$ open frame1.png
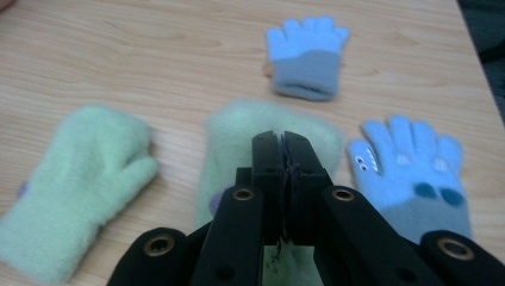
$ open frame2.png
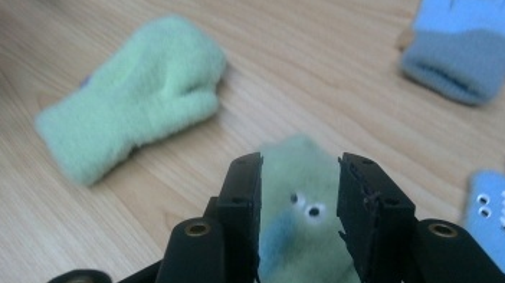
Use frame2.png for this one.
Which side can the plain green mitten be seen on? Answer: left
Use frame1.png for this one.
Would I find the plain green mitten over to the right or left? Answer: left
